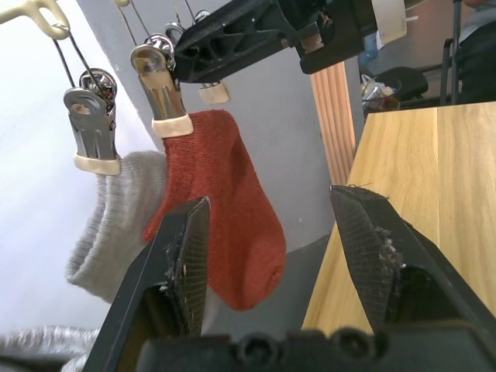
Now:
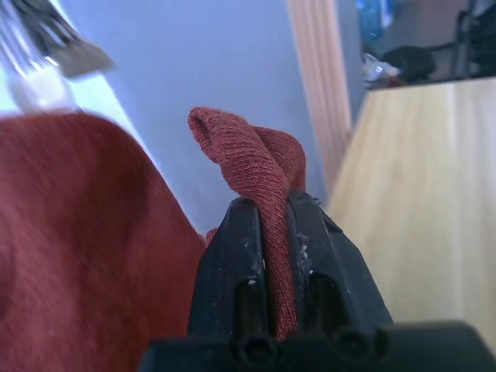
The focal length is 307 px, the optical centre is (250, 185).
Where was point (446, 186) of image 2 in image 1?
[430, 187]
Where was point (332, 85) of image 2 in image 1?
[341, 110]
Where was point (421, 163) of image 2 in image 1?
[412, 170]
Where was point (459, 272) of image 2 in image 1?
[439, 247]
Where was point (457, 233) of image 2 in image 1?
[438, 221]
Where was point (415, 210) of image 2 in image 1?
[407, 205]
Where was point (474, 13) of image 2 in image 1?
[459, 40]
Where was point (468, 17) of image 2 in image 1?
[454, 44]
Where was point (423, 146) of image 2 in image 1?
[413, 157]
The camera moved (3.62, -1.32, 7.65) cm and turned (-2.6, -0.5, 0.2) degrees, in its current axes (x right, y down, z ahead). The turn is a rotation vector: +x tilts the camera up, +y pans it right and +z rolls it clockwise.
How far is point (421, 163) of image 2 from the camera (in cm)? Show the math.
Match in image 1: (412, 170)
Lens distortion: small
Corrected for the turn = (412, 170) rotated by (2.6, 0.5, -0.2) degrees = (416, 155)
Parallax in y = 155 - 163 = -8 px, too small to triangulate
Depth by eye ≈ 27.0 cm
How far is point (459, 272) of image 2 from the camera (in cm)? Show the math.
Match in image 1: (439, 247)
Lens distortion: small
Corrected for the turn = (439, 247) rotated by (2.6, 0.5, -0.2) degrees = (441, 232)
Parallax in y = 232 - 272 = -40 px
Pixels from centre = 232 - 185 = 47 px
Depth = (focal length · move down - pixels from centre · move ahead) / parallax = (307 · (-1.32) - 47 · 7.65) / (-40) = (-405.24 - 359.55) / (-40) = -764.79 / (-40) = 19.1 cm
